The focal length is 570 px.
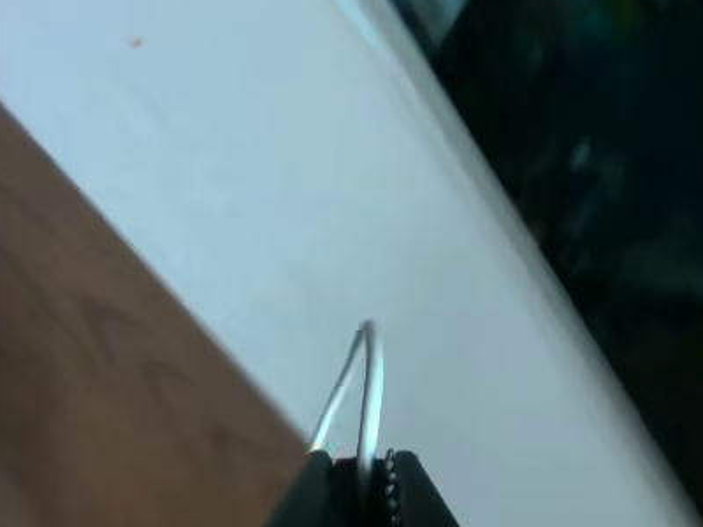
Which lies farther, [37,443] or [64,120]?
[64,120]

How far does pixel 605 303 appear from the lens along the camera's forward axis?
0.648m

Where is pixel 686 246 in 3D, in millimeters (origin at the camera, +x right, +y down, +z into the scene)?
(356, -18, 599)

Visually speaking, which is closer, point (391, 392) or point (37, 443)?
point (37, 443)

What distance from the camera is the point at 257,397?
73.4 cm

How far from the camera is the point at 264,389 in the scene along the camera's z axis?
28.40 inches

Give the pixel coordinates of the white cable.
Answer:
[371,390]

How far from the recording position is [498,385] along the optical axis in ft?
2.117

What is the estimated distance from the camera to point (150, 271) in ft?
2.198

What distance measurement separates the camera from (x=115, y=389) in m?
0.562

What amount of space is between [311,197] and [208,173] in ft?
0.357

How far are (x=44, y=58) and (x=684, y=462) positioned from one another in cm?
89.2

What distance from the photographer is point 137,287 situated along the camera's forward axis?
0.645m

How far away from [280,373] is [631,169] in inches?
17.82

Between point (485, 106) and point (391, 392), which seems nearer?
point (485, 106)

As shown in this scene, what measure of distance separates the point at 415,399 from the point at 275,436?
0.191 meters

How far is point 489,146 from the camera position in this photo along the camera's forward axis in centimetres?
58.3

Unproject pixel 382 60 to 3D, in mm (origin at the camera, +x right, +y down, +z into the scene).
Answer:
(26, -175, 498)
